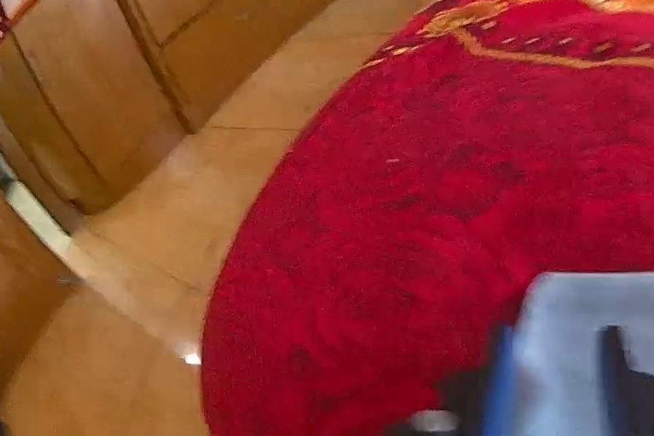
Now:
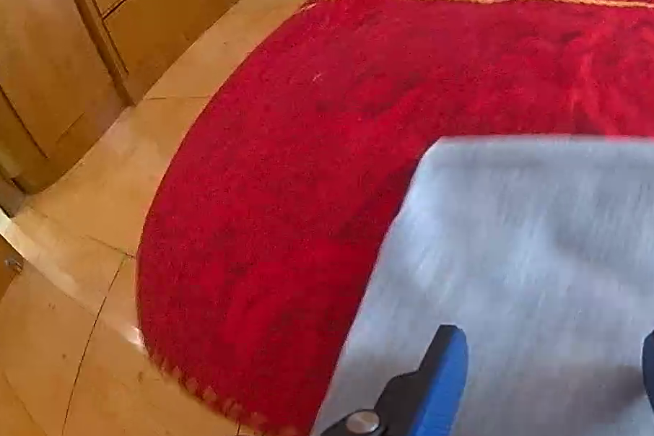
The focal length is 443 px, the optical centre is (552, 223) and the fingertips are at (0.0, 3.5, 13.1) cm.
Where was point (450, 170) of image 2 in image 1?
[568, 307]
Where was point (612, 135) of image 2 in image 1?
out of view
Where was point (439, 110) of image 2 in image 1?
[544, 212]
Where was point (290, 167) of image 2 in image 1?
[375, 277]
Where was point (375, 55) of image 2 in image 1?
[461, 134]
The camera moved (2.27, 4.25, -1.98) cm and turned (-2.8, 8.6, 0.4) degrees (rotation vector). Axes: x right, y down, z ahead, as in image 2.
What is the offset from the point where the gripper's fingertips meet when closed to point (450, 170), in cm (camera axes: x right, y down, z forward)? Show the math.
Same point in image 1: (568, 307)
Lens distortion: small
Without the rotation = (568, 307) rotated by (2.8, -8.6, -0.4) degrees = (502, 285)
Shift in y = 285 - 170 = 115 px
Pixels from centre = 285 - 223 = 62 px
Depth = (focal length * move down - pixels from centre * move ahead) / shift = (443 * 4.25 - 62 * (-1.98)) / 115 = (1882.75 - (-122.76)) / 115 = 2005.51 / 115 = 17.4 cm
Right of the camera = (x - centre x) * depth / focal length = (450 - 552) * 17.4 / 443 = -4.0 cm
Down from the camera = (y - centre y) * depth / focal length = (170 - 223) * 17.4 / 443 = -2.1 cm
Offset = (right, down, depth) - fingertips = (-4.0, -2.1, 17.4) - (0.0, 3.5, 13.1) = (-4.0, -5.6, 4.3) cm
Between the fingers? no
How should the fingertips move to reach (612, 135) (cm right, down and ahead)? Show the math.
Same point in image 1: out of view, so can't triangulate
Estimated depth ≈ 19.2 cm
Right of the camera = (x - centre x) * depth / focal length = (612 - 552) * 19.2 / 443 = 2.6 cm
Down from the camera = (y - centre y) * depth / focal length = (135 - 223) * 19.2 / 443 = -3.8 cm
Offset = (right, down, depth) - fingertips = (2.6, -3.8, 19.2) - (0.0, 3.5, 13.1) = (2.6, -7.3, 6.1) cm
Between the fingers? no
